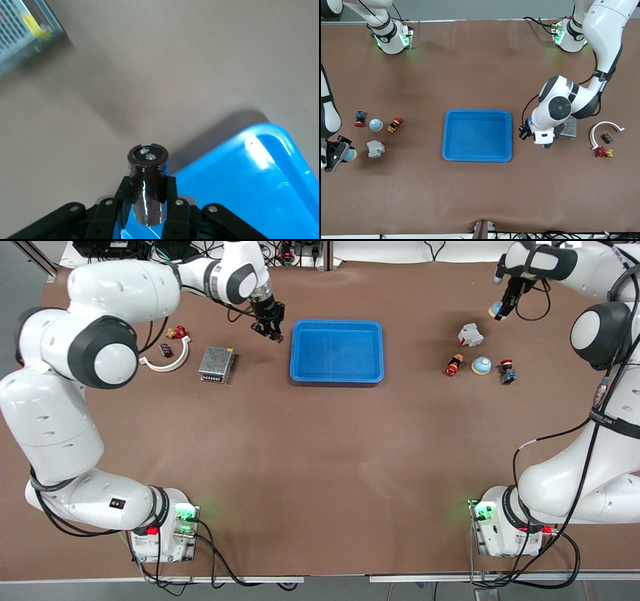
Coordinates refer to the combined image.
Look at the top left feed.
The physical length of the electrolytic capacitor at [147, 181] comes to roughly 65 mm.
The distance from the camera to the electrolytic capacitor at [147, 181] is 137 mm.
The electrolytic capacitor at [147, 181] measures 26 mm across.
